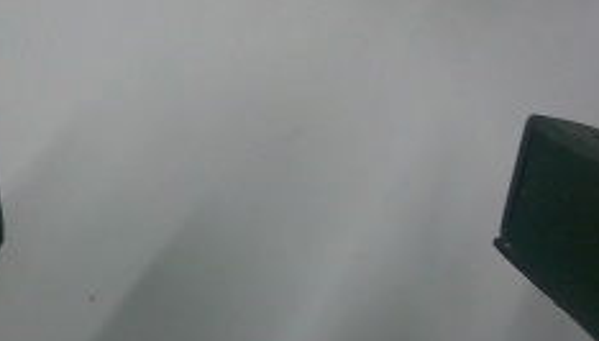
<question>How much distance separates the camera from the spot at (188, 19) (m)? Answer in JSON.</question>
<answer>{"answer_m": 0.159}</answer>
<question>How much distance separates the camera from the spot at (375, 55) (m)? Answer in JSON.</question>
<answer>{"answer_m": 0.158}</answer>
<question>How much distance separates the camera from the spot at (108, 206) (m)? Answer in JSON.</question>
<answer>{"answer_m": 0.127}</answer>
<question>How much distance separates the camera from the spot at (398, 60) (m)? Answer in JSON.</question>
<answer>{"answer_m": 0.158}</answer>
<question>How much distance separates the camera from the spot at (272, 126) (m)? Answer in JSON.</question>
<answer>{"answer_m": 0.143}</answer>
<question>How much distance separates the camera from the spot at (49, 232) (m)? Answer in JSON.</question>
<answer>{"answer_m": 0.123}</answer>
